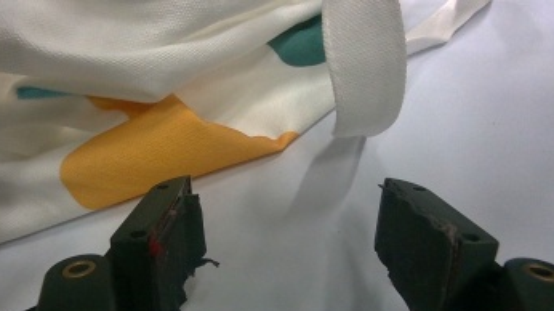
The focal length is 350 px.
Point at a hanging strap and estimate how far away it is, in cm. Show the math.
Position in the image: (364, 66)
Edge pixels: (329, 69), (405, 63)
Apparent size = sqrt((405 - 329)^2 + (69 - 63)^2) = 76 px
Real size: about 2.2 cm
Depth = focal length * real size / apparent size = 350 * 2.2 / 76 = 10.1 cm
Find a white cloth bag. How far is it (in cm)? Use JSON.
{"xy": [114, 48], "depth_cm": 11.1}
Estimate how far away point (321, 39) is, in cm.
16.3
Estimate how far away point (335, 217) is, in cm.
13.8
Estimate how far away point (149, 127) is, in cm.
13.3
